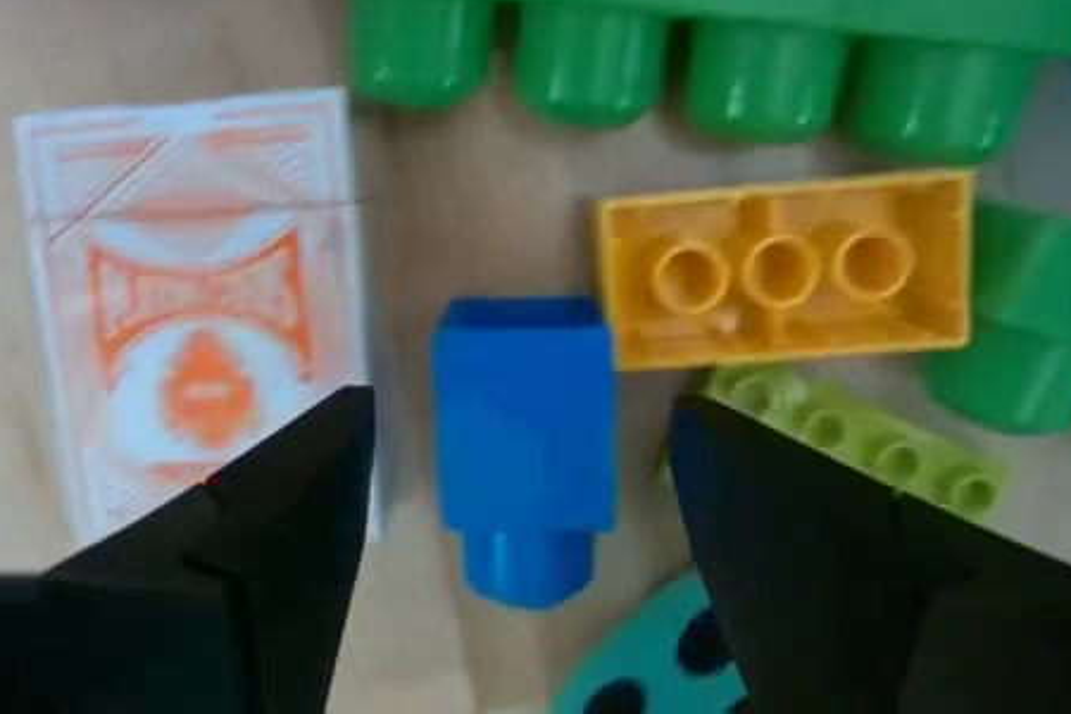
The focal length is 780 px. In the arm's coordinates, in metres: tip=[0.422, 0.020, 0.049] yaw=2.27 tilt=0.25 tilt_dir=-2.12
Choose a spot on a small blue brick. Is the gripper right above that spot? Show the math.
Small blue brick: pixel (527, 443)
Going straight down, the gripper lands at: (523, 376)
Offset right in the picture ≈ 0.001 m
Offset up in the picture ≈ -0.013 m
Picture right, in the arm's axes = (cos(yaw), sin(yaw)) = (cos(2.27), sin(2.27)) = (-0.644, 0.765)
Picture up, in the arm's axes = (-sin(yaw), cos(yaw)) = (-0.765, -0.644)
Move = offset right × picture right + offset up × picture up = 0.001 × (-0.644, 0.765) + (-0.013) × (-0.765, -0.644) = (0.009, 0.009) m
Target = tip + move = (0.422, 0.020) + (0.009, 0.009) = (0.431, 0.029) m
Distance to move = √(0.009² + 0.009²) = 0.013 m
Lined up (within 0.02 m)? 0.013 < 0.02, so yes
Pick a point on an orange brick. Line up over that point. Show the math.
Orange brick: pixel (784, 270)
Going straight down, the gripper lands at: (523, 376)
Offset right in the picture ≈ 0.048 m
Offset up in the picture ≈ 0.018 m
Picture right, in the arm's axes = (cos(yaw), sin(yaw)) = (cos(2.27), sin(2.27)) = (-0.644, 0.765)
Picture up, in the arm's axes = (-sin(yaw), cos(yaw)) = (-0.765, -0.644)
Move = offset right × picture right + offset up × picture up = 0.048 × (-0.644, 0.765) + 0.018 × (-0.765, -0.644) = (-0.045, 0.025) m
Target = tip + move = (0.422, 0.020) + (-0.045, 0.025) = (0.377, 0.045) m
Distance to move = √((-0.045)² + 0.025²) = 0.051 m
Lined up already (within 0.02 m)? 0.051 ≥ 0.02, so no
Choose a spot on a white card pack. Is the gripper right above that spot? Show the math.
White card pack: pixel (201, 322)
Going straight down, the gripper lands at: (523, 376)
Offset right in the picture ≈ -0.064 m
Offset up in the picture ≈ 0.007 m
Picture right, in the arm's axes = (cos(yaw), sin(yaw)) = (cos(2.27), sin(2.27)) = (-0.644, 0.765)
Picture up, in the arm's axes = (-sin(yaw), cos(yaw)) = (-0.765, -0.644)
Move = offset right × picture right + offset up × picture up = -0.064 × (-0.644, 0.765) + 0.007 × (-0.765, -0.644) = (0.036, -0.053) m
Target = tip + move = (0.422, 0.020) + (0.036, -0.053) = (0.458, -0.033) m
Distance to move = √(0.036² + (-0.053)²) = 0.064 m
Lined up (within 0.02 m)? 0.064 ≥ 0.02, so no
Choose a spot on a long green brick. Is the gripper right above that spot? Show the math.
Long green brick: pixel (724, 1)
Going straight down, the gripper lands at: (523, 376)
Offset right in the picture ≈ 0.031 m
Offset up in the picture ≈ 0.064 m
Picture right, in the arm's axes = (cos(yaw), sin(yaw)) = (cos(2.27), sin(2.27)) = (-0.644, 0.765)
Picture up, in the arm's axes = (-sin(yaw), cos(yaw)) = (-0.765, -0.644)
Move = offset right × picture right + offset up × picture up = 0.031 × (-0.644, 0.765) + 0.064 × (-0.765, -0.644) = (-0.069, -0.018) m
Target = tip + move = (0.422, 0.020) + (-0.069, -0.018) = (0.353, 0.002) m
Distance to move = √((-0.069)² + (-0.018)²) = 0.071 m
Lined up (within 0.02 m)? 0.071 ≥ 0.02, so no
